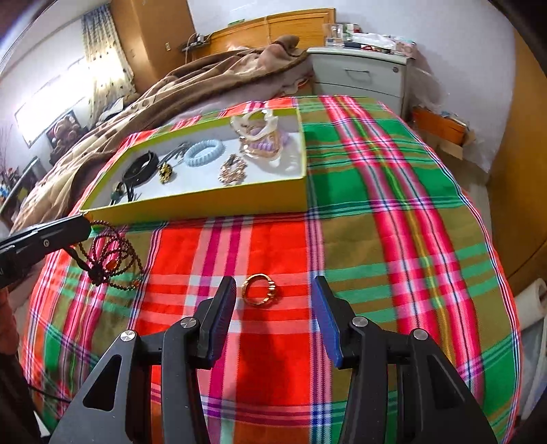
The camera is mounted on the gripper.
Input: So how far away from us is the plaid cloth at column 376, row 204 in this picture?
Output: around 0.155m
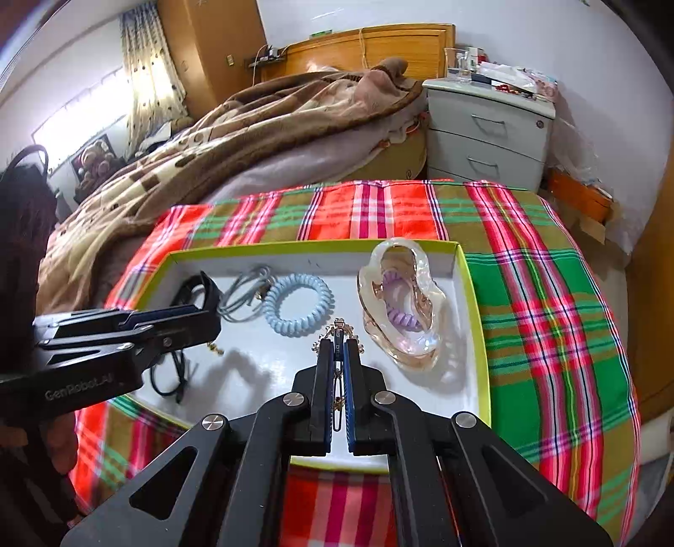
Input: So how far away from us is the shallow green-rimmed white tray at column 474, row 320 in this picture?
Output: around 0.138m
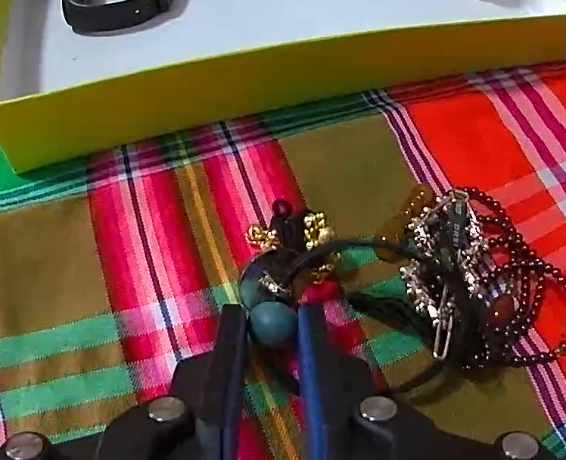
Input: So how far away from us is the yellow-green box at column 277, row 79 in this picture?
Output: around 0.152m
